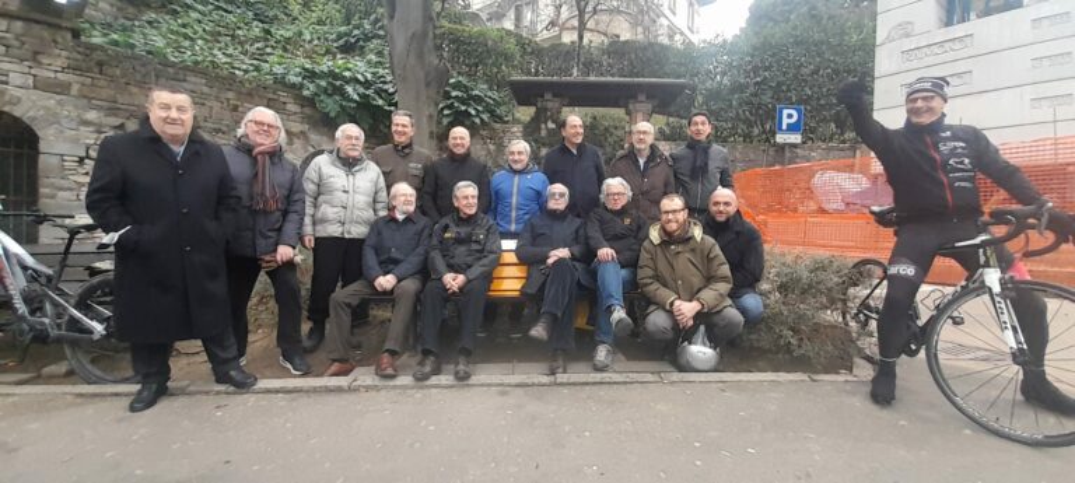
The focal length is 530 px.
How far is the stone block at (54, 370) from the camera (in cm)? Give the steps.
Endpoints: (39, 375), (71, 366)
Actual span ≈ 24.1 cm
Span in pixels = √((71 - 39)² + (375 - 366)²) = 33 px
Distance = focal length × actual span / span in pixels = 530 × 24.1 / 33 = 387.1 cm
